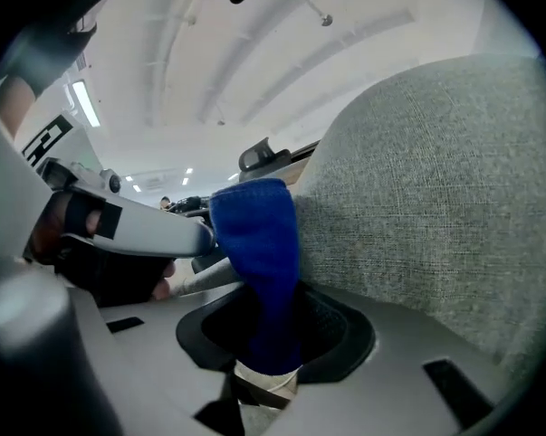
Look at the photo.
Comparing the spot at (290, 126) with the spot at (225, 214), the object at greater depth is the spot at (290, 126).
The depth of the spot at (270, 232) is 3.4 inches.
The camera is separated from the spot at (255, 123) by 152.5 inches.
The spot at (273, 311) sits 3.4 inches from the camera.
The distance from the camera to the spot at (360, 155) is 3.0 inches.
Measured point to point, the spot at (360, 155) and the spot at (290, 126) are 211.9 inches apart.
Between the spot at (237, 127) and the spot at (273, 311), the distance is 184.1 inches.
